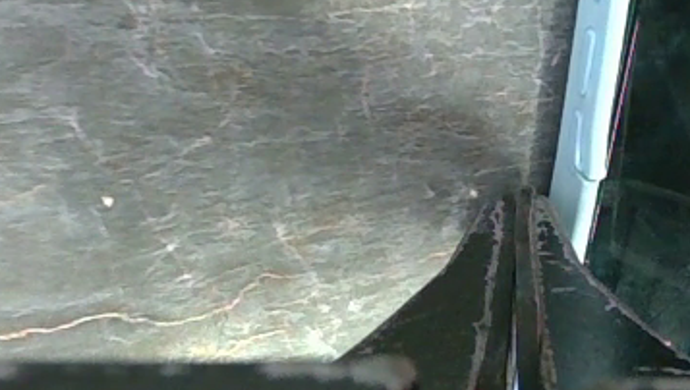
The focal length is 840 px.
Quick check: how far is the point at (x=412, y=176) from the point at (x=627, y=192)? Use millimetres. 39 millimetres.
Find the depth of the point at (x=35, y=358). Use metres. 0.137 metres.
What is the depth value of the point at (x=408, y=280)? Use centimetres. 15.2 centimetres.
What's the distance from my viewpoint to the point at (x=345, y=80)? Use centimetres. 12.8 centimetres.
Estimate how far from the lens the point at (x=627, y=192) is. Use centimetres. 14.5 centimetres.
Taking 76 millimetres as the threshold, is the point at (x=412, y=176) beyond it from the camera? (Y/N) Y.
